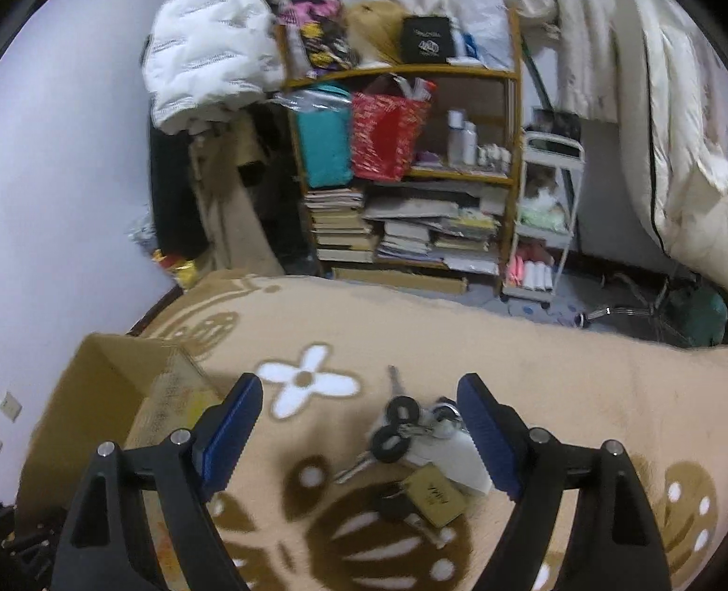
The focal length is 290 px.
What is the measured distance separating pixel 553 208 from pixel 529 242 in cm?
23.1

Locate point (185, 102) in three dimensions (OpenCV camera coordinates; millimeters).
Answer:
(-403, -441, 454)

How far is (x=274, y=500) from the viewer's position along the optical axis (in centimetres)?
17.6

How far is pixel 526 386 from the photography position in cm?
23.9

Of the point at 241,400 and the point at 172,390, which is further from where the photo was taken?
the point at 172,390

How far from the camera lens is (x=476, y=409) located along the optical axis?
88mm

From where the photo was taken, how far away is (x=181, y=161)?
2.294 feet

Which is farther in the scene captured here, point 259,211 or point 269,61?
point 259,211

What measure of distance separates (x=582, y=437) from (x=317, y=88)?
0.955 metres

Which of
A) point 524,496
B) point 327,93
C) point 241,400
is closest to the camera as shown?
point 524,496

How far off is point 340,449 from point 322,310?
18.4cm

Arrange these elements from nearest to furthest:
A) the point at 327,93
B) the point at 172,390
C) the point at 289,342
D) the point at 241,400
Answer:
the point at 241,400 → the point at 172,390 → the point at 289,342 → the point at 327,93

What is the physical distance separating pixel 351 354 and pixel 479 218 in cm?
75.7

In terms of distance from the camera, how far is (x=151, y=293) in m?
0.963

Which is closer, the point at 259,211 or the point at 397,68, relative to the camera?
the point at 397,68

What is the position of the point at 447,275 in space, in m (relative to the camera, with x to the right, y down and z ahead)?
(0.297, -0.072, 1.006)

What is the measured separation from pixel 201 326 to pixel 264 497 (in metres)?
0.262

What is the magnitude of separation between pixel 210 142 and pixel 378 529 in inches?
38.49

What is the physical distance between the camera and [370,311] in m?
0.348

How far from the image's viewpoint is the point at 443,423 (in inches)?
8.26

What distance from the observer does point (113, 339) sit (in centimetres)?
18.0

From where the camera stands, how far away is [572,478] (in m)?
0.051

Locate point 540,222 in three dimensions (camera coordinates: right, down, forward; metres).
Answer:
(0.523, -0.217, 0.728)
